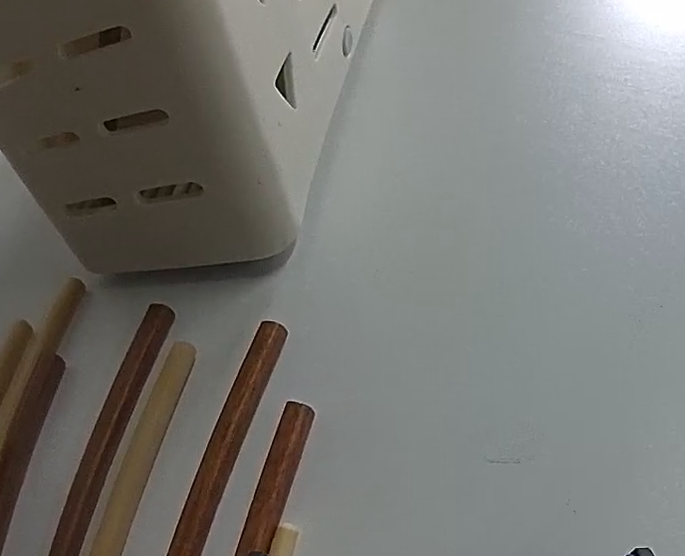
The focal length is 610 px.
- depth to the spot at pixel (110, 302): 19.7 centimetres.
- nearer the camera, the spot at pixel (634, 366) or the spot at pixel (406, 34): The spot at pixel (634, 366).
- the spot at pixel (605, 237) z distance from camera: 16.9 centimetres.
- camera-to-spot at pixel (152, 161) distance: 16.1 centimetres.
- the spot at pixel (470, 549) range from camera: 12.2 centimetres.
